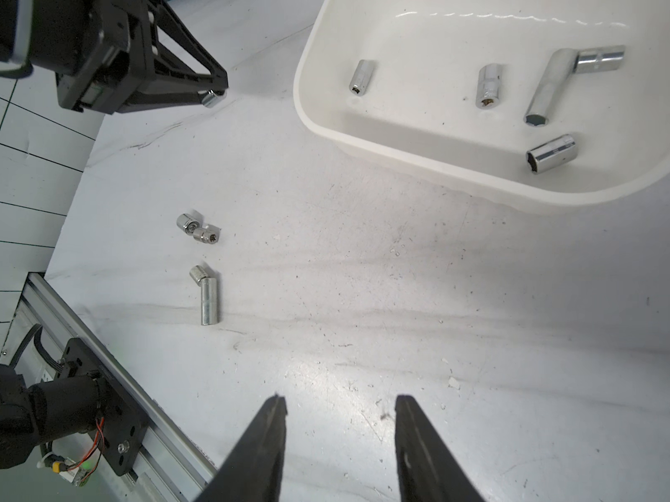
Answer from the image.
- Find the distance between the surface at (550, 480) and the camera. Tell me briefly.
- In camera coordinates, the surface at (550, 480) has a depth of 17.8 cm.
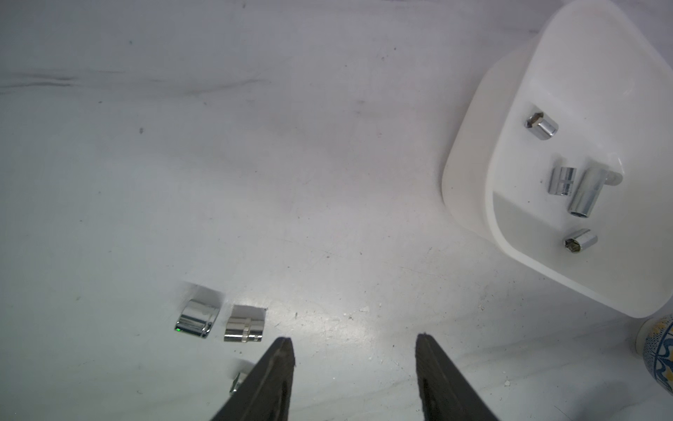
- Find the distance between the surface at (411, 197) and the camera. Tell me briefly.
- In camera coordinates, the surface at (411, 197) has a depth of 20.3 cm.
